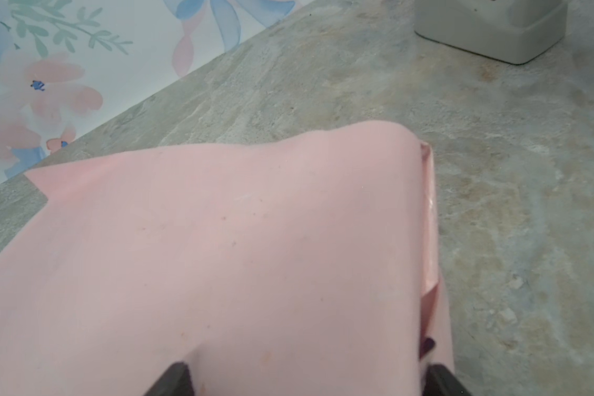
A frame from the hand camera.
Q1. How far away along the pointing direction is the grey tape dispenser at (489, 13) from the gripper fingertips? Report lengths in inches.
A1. 9.1in

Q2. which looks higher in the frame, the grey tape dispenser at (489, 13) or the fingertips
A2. the grey tape dispenser at (489, 13)

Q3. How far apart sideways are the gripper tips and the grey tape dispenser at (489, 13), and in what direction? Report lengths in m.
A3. right by 0.140m

